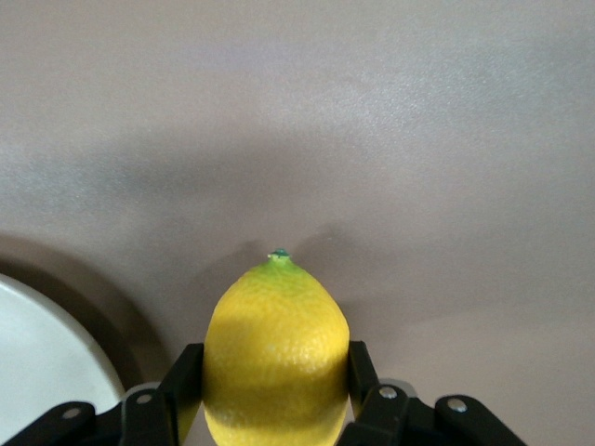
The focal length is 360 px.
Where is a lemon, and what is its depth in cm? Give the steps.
Location: (277, 338)
Opposite edges: (204, 347), (348, 347)
Apparent size = 348 - 204 = 144 px
Physical size ≈ 5.4 cm
Depth = focal length * physical size / apparent size = 360 * 5.4 / 144 = 13.5 cm
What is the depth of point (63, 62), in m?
0.163
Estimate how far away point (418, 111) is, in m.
0.168
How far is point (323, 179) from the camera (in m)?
0.176
